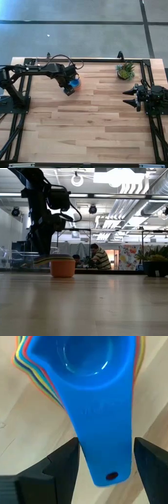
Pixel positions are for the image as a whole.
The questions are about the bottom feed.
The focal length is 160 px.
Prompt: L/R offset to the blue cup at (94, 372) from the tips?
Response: Left: 0.4 in.

